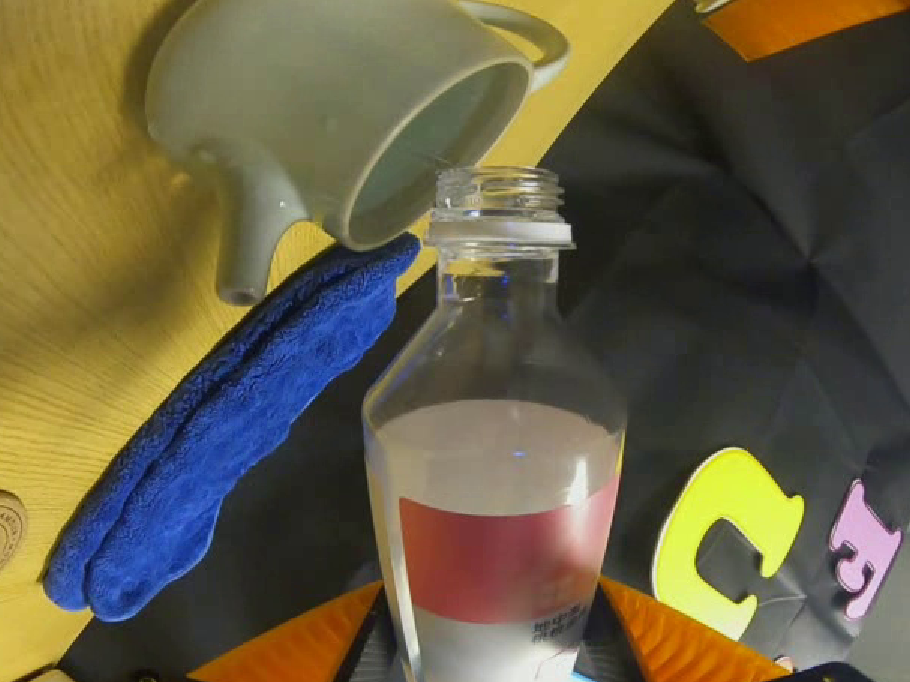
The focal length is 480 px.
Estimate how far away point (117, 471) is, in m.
0.147
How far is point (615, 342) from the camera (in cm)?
60.3
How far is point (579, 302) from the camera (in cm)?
59.8
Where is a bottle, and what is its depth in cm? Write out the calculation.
Position in the image: (492, 408)
Endpoints: (366, 452), (621, 452)
Size in the image = 621 - 366 = 255 px
Actual size ≈ 5.0 cm
Depth = focal length × actual size / size in the image = 480 × 5.0 / 255 = 9.4 cm
